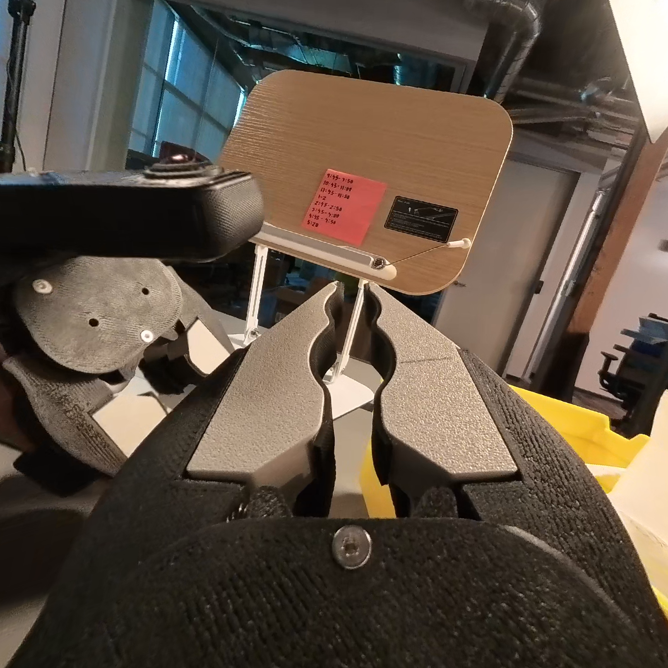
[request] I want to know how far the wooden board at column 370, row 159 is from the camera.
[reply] 0.371 meters.
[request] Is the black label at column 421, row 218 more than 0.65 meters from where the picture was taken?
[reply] Nope.
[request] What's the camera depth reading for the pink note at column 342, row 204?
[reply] 0.372 meters.
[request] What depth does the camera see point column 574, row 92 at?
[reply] 2.518 meters.
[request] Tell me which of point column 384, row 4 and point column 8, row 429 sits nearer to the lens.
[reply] Point column 8, row 429.
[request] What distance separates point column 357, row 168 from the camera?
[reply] 0.373 meters.
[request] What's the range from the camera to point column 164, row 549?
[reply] 0.057 meters.
